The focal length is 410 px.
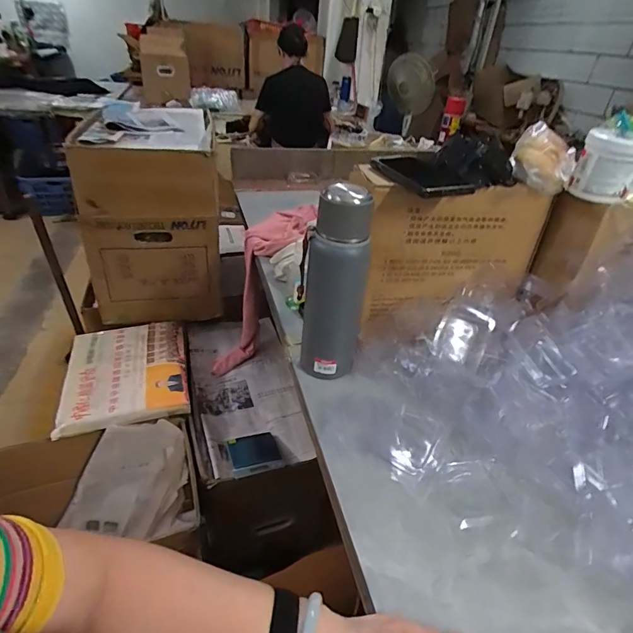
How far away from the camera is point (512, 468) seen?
19.65 inches

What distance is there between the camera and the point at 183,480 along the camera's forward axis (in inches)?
40.69

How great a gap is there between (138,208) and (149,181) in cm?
7.9

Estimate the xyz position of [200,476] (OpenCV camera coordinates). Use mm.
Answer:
(-239, 331, 854)

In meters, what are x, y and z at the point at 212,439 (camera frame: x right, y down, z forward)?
(-0.241, 0.284, 0.954)

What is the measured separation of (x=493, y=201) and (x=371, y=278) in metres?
0.207

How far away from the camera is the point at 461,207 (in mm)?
597

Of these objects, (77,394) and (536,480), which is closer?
(536,480)

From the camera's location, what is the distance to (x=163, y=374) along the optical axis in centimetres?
101.3

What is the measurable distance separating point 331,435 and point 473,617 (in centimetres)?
23.4

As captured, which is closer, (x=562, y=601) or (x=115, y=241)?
(x=562, y=601)

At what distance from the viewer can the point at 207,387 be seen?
1.099 meters

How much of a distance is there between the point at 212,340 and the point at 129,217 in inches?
16.61

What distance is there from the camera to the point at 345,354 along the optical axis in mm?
634

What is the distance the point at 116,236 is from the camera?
3.422 feet

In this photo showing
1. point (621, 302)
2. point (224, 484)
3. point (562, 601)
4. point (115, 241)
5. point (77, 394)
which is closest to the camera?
point (562, 601)

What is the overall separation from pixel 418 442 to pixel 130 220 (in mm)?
872

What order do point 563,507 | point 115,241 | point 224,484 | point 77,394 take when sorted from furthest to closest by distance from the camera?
point 115,241 > point 77,394 > point 224,484 > point 563,507

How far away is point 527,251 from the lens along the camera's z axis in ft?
2.152

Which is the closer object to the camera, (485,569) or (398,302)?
(485,569)

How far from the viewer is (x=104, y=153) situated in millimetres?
916

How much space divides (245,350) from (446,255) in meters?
0.722

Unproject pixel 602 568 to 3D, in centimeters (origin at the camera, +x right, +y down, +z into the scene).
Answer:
(29.2, 25.7, 42.1)
